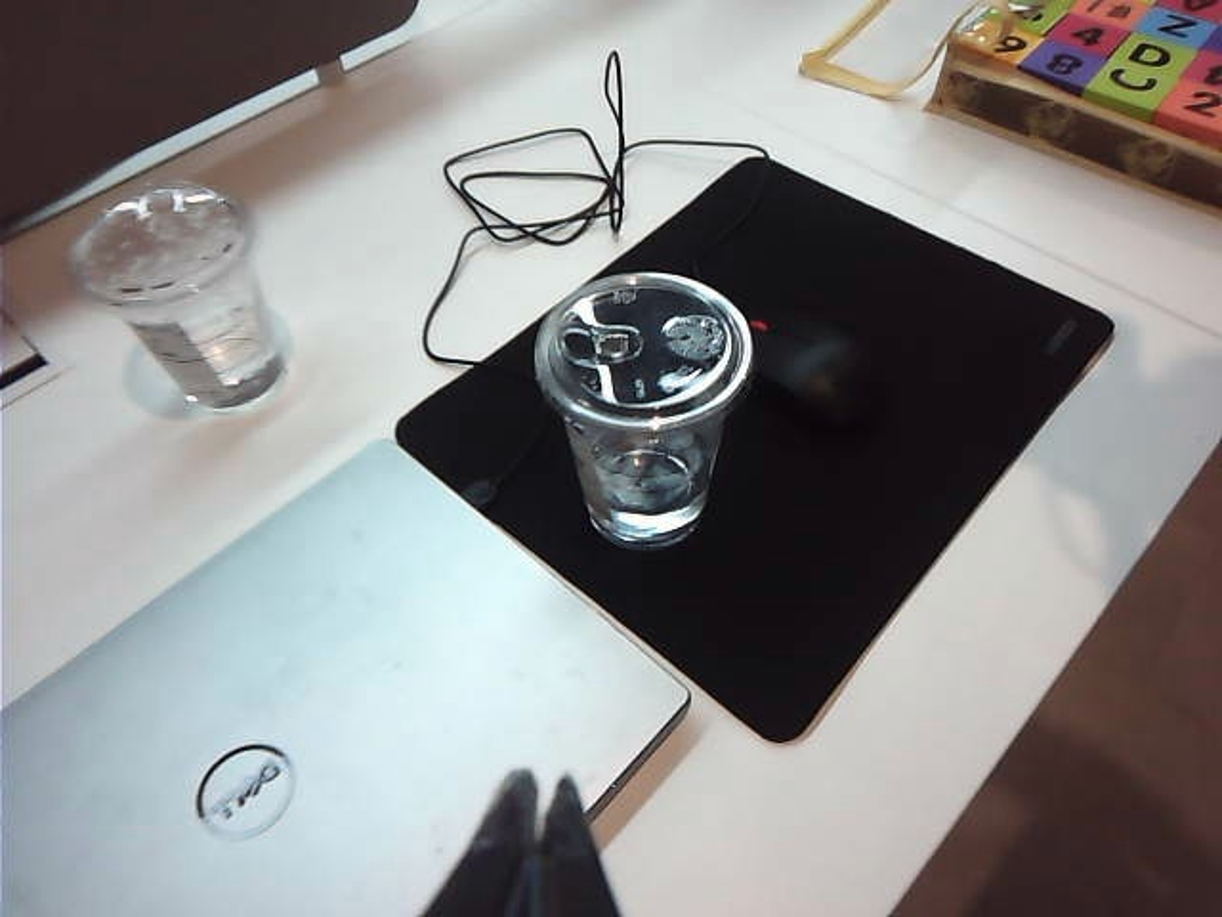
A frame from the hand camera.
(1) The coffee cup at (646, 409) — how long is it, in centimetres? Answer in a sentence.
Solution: End to end, the coffee cup at (646, 409) spans about 13.1cm.
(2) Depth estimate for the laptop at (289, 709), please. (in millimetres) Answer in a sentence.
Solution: Seen from the camera, the laptop at (289, 709) lies at a depth of 392mm.
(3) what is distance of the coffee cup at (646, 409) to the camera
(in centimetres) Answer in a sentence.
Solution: The estimated depth of the coffee cup at (646, 409) from the camera is 35.9cm.
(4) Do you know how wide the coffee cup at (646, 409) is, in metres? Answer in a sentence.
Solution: Measured across, the coffee cup at (646, 409) comes to 0.087m.
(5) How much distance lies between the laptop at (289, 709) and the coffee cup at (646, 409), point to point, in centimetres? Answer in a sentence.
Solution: The Euclidean distance from the laptop at (289, 709) to the coffee cup at (646, 409) measures 21.1cm.
